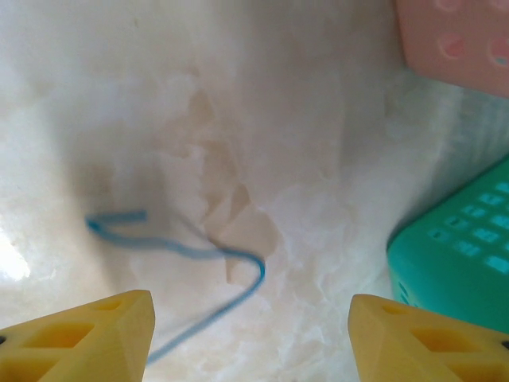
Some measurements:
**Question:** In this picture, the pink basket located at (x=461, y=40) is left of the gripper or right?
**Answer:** Right

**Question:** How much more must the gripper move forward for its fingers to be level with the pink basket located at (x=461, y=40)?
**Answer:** 2.9 centimeters

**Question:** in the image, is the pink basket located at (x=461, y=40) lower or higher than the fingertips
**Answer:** Higher

